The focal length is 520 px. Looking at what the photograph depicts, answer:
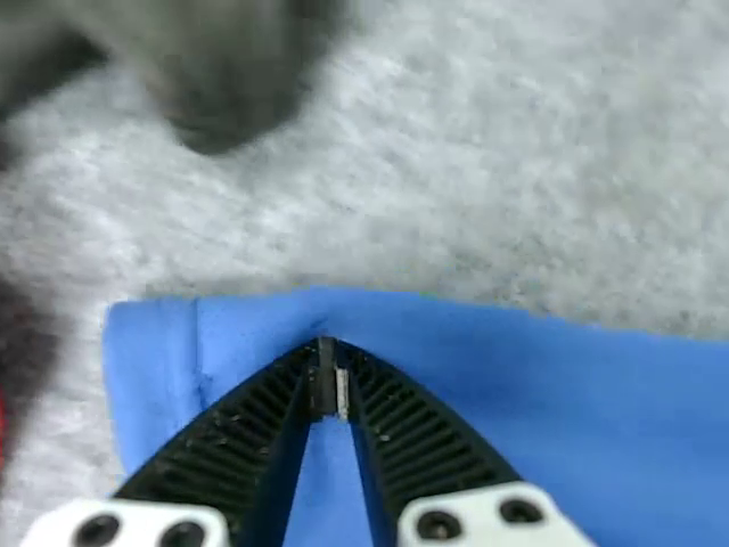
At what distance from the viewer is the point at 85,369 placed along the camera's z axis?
0.451 ft

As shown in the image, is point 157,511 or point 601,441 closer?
point 157,511

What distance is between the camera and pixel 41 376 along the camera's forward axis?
5.41 inches

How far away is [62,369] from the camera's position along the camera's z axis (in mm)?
137

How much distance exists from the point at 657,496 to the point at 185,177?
151 mm

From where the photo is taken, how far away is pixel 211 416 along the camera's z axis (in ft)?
0.323

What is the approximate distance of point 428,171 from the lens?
12.4 centimetres

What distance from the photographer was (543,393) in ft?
0.448

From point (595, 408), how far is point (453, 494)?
2.97 inches

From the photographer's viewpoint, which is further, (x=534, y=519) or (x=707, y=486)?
(x=707, y=486)

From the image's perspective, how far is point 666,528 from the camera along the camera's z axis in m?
0.145

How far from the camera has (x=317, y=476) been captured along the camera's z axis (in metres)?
0.137

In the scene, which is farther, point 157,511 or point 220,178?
point 220,178

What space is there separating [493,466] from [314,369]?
0.048 meters

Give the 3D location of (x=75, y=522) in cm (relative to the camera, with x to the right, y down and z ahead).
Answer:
(-3.8, 3.5, 7.1)

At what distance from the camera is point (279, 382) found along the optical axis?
110 mm

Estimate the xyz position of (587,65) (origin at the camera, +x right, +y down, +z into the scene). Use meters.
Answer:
(0.053, -0.045, 0.117)

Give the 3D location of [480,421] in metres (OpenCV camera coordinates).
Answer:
(0.034, 0.041, 0.137)

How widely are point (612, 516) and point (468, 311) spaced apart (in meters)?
0.072
